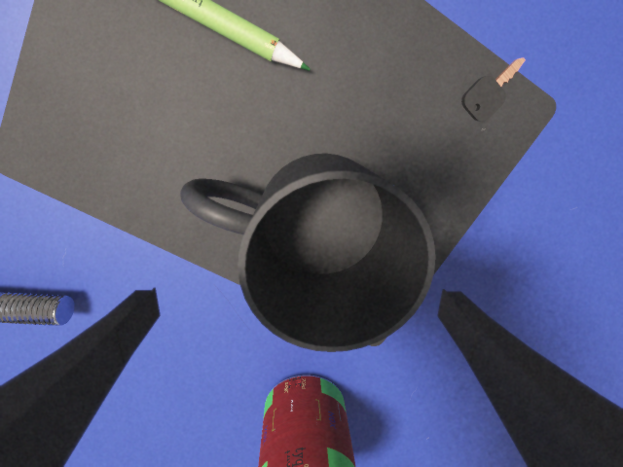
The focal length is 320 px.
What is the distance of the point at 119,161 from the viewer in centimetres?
19.7

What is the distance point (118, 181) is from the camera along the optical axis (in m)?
0.20

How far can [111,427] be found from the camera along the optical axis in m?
0.27

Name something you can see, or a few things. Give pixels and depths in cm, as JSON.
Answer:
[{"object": "mug", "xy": [325, 251], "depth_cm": 21.9}, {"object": "marker", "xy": [237, 30], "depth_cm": 16.7}, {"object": "key", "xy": [489, 92], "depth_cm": 19.1}]

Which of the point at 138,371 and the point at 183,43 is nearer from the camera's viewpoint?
the point at 183,43

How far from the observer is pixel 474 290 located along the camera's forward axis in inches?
9.43

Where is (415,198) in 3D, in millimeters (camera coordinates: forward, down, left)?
(214, -23, -70)

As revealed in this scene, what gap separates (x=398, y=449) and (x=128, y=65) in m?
0.36

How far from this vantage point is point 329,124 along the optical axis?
0.20 m

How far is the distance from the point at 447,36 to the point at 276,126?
111 mm

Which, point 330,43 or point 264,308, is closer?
point 264,308

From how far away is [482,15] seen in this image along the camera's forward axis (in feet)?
0.59

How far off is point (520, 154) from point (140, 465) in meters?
0.39

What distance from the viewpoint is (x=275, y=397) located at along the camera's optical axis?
242 millimetres

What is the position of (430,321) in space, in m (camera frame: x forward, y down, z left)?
(0.247, 0.068, -0.093)

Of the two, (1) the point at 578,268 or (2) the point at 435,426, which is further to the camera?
(2) the point at 435,426

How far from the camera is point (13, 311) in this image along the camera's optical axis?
201mm

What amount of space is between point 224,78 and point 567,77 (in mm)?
207
